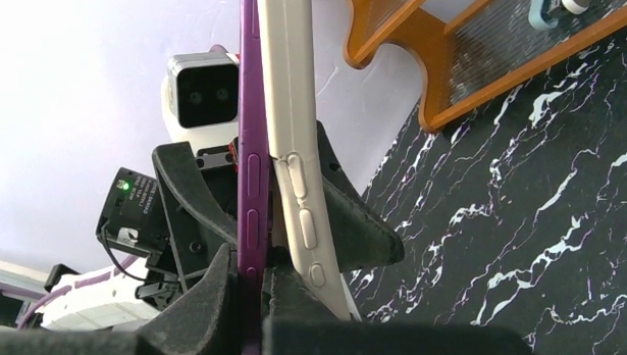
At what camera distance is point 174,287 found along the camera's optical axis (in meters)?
0.370

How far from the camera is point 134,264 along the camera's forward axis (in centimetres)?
41.3

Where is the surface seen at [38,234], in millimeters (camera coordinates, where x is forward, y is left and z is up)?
(738, 487, -99)

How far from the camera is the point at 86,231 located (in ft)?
2.461

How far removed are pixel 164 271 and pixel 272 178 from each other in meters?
0.286

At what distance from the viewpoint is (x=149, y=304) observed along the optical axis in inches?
15.39

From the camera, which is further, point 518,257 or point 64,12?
point 64,12

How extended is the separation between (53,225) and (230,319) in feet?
2.603

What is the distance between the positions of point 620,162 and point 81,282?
1.744ft

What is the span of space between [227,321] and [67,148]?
2.377 ft

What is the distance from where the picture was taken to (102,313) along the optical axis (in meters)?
0.431

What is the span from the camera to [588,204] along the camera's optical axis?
400mm

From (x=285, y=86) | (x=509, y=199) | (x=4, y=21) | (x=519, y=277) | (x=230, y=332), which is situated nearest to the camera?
(x=230, y=332)

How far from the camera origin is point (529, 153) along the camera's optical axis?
0.485m

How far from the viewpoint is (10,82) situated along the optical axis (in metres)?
0.637

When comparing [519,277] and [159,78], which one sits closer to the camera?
[519,277]

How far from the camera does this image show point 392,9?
0.554 metres

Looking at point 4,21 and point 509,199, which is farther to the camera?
point 4,21

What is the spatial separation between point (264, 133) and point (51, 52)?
0.673m

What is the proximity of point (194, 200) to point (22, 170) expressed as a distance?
62.0 centimetres

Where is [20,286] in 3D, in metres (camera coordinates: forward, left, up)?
(0.740, 0.526, -0.194)

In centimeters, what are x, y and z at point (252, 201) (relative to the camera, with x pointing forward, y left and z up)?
(10.7, 1.5, -0.6)

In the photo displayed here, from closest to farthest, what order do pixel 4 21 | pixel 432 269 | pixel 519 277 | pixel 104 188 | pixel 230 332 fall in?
1. pixel 230 332
2. pixel 519 277
3. pixel 432 269
4. pixel 4 21
5. pixel 104 188
